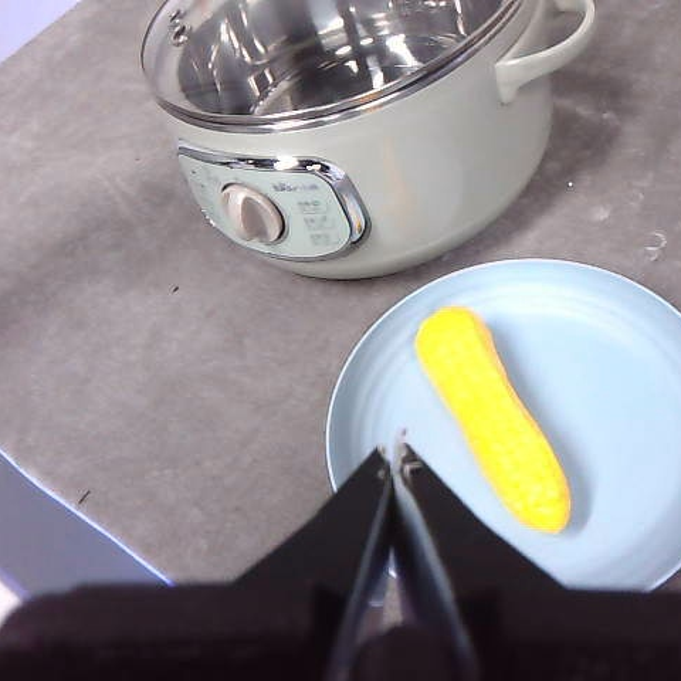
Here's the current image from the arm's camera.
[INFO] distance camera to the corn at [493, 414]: 0.322 metres
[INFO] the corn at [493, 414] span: 0.129 metres
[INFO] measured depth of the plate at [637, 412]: 0.331 metres
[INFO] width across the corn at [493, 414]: 0.034 metres
